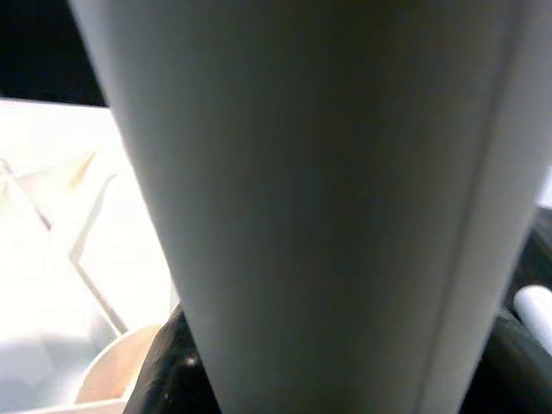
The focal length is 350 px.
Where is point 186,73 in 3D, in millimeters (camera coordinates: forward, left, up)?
(43, 11, 16)

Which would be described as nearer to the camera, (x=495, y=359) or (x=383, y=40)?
(x=383, y=40)

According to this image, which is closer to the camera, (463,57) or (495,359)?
(463,57)

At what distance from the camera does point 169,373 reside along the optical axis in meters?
0.057

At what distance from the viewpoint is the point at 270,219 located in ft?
0.157

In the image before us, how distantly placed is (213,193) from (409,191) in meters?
0.026

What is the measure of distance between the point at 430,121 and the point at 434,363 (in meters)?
0.042

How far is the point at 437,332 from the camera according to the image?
5.6 centimetres

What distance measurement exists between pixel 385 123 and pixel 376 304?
0.088 feet

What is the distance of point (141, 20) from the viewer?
0.139 feet

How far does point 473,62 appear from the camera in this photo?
4.1 cm

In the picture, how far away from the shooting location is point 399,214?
0.046 m

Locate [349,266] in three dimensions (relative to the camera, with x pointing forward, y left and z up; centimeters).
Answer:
(4.9, -1.0, -0.9)

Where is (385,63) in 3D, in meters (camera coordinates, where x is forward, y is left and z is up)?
(0.040, -0.012, 0.016)

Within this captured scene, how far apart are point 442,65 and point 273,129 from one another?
0.069ft

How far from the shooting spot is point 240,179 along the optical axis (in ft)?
0.153

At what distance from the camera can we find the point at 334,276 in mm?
50

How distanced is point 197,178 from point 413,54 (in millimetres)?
31

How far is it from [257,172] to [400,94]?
20 mm

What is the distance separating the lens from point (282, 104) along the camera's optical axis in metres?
0.042
